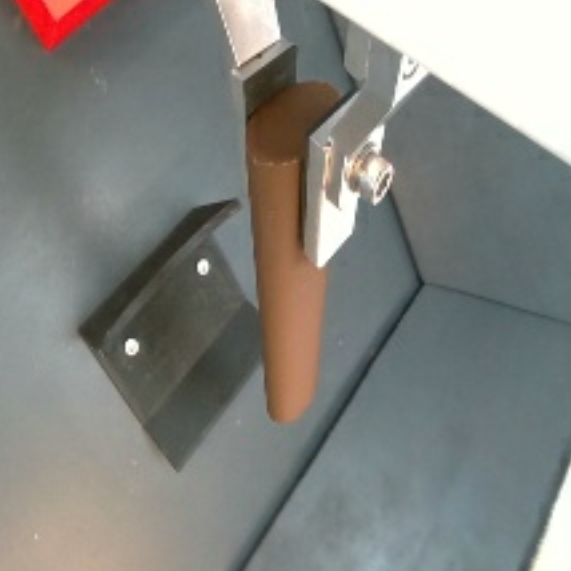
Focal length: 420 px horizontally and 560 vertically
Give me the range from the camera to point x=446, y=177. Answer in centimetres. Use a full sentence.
From the lens, point x=446, y=177 is about 46.8cm away.
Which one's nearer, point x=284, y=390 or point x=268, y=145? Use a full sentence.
In this photo, of point x=284, y=390 and point x=268, y=145, the one closer to the camera is point x=268, y=145.
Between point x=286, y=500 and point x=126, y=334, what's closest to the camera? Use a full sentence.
For point x=286, y=500 versus point x=126, y=334, closer to the camera is point x=126, y=334.
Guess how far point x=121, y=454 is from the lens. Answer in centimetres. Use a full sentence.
Point x=121, y=454 sits 32.5cm from the camera.
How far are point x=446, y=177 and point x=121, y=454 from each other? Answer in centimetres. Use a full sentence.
The actual distance between point x=446, y=177 and point x=121, y=454 is close to 39.2cm.
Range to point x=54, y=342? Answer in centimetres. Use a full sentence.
Point x=54, y=342 is at a depth of 29.5cm.
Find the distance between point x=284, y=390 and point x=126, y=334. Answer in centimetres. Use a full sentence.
A straight line from point x=284, y=390 to point x=126, y=334 would be 16.0cm long.
